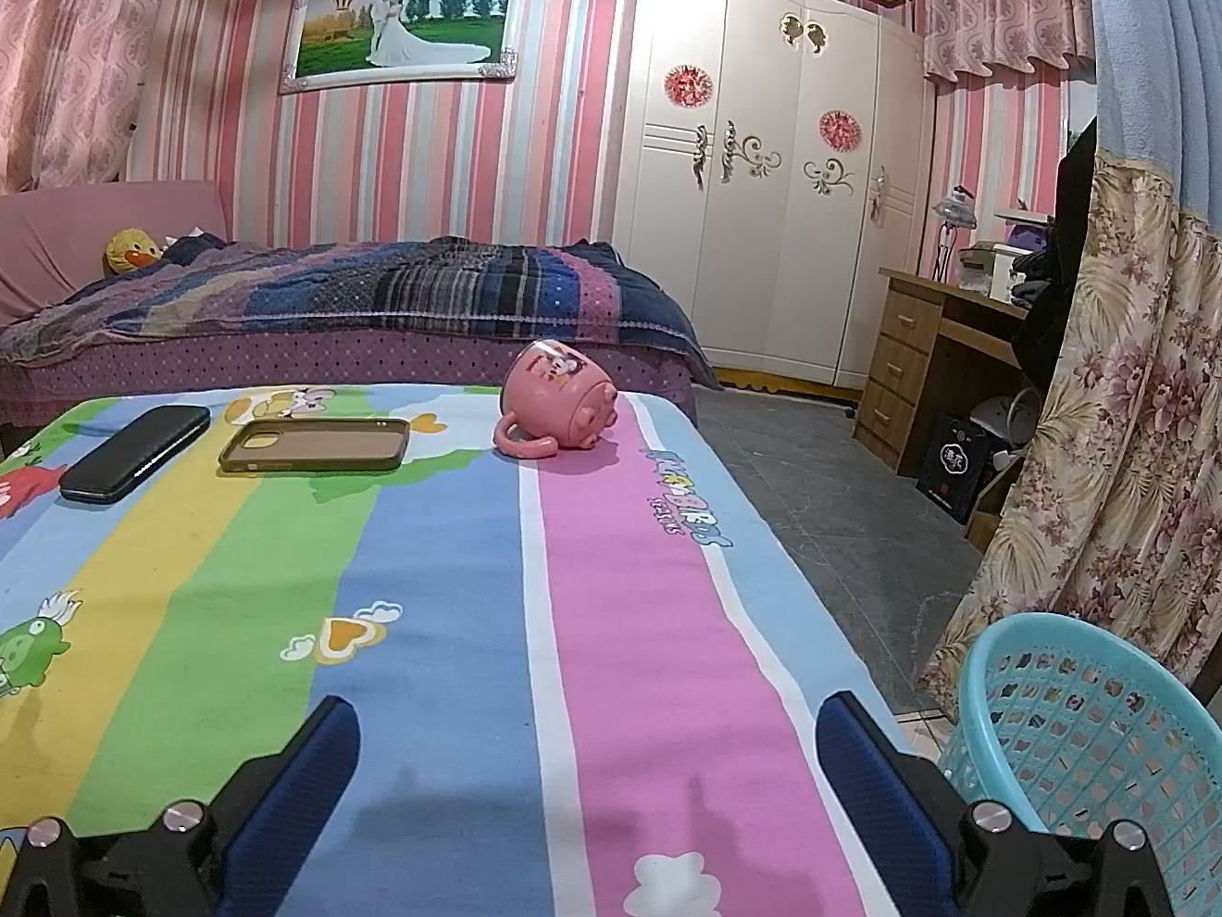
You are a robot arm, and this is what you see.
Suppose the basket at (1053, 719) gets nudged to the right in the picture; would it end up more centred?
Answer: no
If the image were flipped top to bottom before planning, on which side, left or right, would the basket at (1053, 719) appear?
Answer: right
